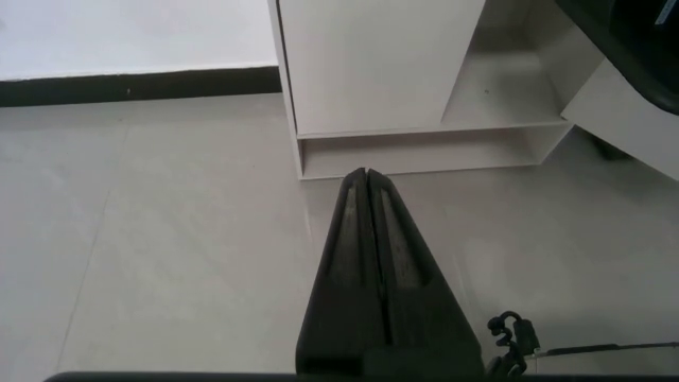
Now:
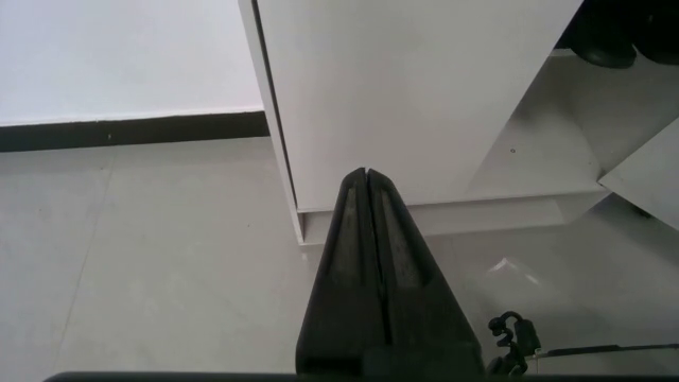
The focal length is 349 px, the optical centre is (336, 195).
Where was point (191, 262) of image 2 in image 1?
[204, 195]
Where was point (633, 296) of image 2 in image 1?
[596, 222]
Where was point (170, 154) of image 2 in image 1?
[182, 107]
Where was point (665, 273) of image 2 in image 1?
[625, 203]
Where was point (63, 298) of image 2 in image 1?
[92, 225]
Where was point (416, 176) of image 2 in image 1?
[399, 103]
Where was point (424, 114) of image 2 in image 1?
[402, 36]
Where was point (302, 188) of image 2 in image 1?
[302, 114]
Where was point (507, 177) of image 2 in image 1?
[481, 111]
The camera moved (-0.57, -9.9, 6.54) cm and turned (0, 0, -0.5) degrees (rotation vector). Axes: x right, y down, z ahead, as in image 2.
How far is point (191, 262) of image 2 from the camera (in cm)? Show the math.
In image 1: (204, 195)
Lens distortion: small
Without the rotation = (204, 195) rotated by (0, 0, 0.5) degrees = (204, 194)
Parallax in y = 194 − 262 = -68 px
Pixels from centre = 194 − 195 = -1 px
Depth = (focal length × move down − pixels from centre × move ahead) / parallax = (349 × (-9.9) − (-1) × 6.54) / (-68) = (-3455.1 − (-6.54)) / (-68) = -3448.56 / (-68) = 50.7 cm
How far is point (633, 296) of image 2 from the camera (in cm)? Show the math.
In image 1: (596, 222)
Lens distortion: small
Without the rotation = (596, 222) rotated by (0, 0, 0.5) degrees = (596, 224)
Parallax in y = 224 − 296 = -72 px
Pixels from centre = 224 − 195 = 29 px
Depth = (focal length × move down − pixels from centre × move ahead) / parallax = (349 × (-9.9) − 29 × 6.54) / (-72) = (-3455.1 − 189.66) / (-72) = -3644.76 / (-72) = 50.6 cm
